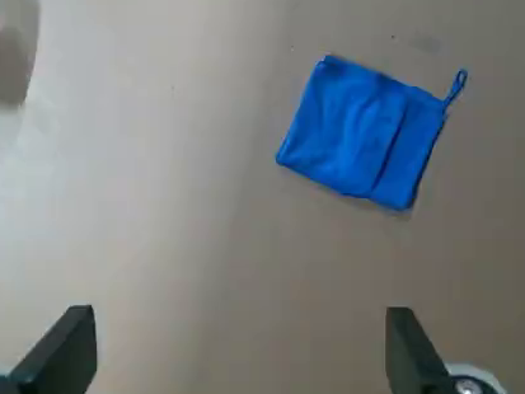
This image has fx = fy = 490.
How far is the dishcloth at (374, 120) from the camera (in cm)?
60.3
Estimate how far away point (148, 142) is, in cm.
61.6
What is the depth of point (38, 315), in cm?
63.8
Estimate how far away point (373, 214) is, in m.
0.61
